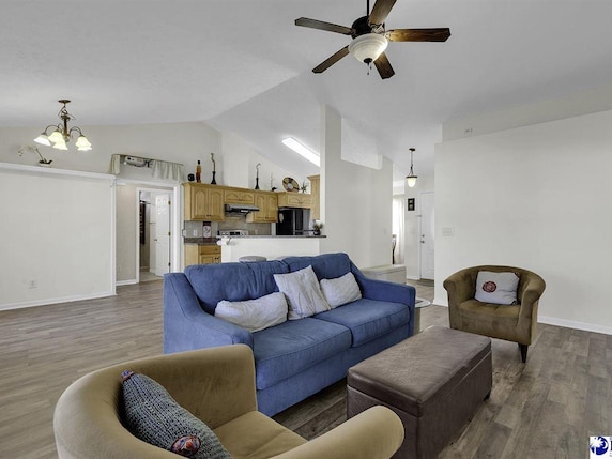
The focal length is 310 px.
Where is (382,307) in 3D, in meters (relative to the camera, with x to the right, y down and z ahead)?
(0.68, 0.69, 2.75)

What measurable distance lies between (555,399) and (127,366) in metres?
2.64

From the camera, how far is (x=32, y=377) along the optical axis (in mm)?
2569

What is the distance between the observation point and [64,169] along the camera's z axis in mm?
5071

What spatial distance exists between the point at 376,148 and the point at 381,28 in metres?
3.67

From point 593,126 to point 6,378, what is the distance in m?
6.16

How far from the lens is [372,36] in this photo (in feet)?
7.05

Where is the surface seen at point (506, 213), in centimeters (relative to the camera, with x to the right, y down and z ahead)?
(267, -21, 411)

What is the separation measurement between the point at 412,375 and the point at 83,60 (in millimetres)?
3479

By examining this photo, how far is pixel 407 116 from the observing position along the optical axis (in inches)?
180

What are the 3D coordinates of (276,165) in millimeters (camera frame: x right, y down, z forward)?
(-744, -1647, 8103)

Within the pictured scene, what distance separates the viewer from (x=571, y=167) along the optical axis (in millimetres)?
3637

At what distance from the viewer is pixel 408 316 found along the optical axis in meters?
2.87

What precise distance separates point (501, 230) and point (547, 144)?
117 centimetres

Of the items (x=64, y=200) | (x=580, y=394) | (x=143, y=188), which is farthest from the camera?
(x=143, y=188)

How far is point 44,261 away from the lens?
4.88m

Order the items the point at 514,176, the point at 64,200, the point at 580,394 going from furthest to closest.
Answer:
the point at 64,200
the point at 514,176
the point at 580,394

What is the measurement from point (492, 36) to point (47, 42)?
12.3 feet

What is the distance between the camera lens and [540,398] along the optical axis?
7.02ft

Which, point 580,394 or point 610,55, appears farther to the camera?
point 610,55

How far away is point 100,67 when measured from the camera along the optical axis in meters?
2.93

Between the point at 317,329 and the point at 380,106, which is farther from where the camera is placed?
the point at 380,106

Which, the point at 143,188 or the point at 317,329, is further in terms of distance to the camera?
the point at 143,188
